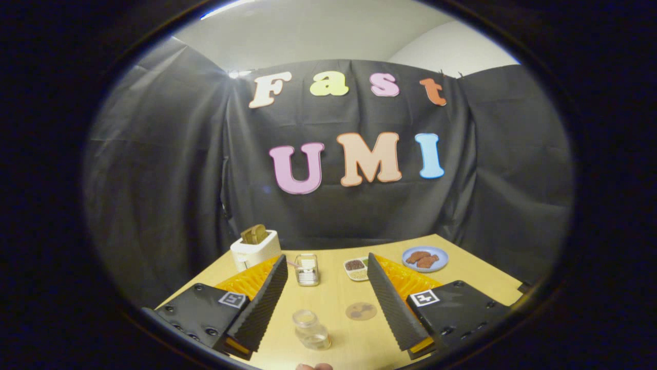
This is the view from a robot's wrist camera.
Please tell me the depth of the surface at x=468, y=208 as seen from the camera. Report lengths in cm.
Approx. 94.1 cm.
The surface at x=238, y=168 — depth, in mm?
Approx. 795 mm.
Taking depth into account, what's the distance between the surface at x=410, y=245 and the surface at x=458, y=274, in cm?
Approx. 30.4 cm.
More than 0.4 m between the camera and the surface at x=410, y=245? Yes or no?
Yes.
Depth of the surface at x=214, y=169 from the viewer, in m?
Approx. 0.724 m.
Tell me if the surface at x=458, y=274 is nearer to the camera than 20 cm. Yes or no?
No.
